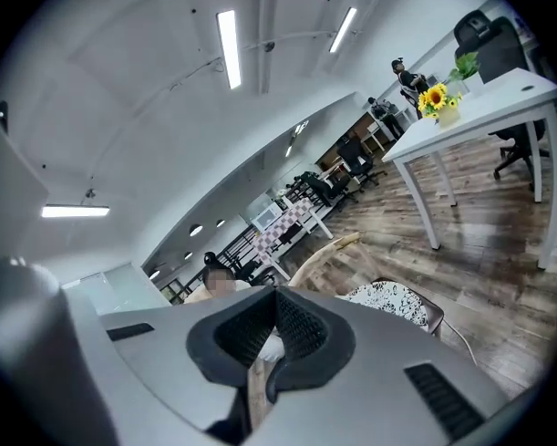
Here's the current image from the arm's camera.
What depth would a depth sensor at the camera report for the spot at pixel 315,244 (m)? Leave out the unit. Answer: 2.42
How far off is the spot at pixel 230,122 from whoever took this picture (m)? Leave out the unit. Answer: 2.97
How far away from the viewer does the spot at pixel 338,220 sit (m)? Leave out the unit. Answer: 2.52
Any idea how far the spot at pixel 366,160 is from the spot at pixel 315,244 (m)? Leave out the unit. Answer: 1.88
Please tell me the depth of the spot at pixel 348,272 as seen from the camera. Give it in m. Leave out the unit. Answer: 1.30
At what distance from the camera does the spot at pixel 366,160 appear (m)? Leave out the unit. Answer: 2.26
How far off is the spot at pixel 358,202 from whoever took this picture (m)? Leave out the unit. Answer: 2.42
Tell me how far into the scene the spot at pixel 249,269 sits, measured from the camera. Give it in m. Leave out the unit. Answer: 2.49
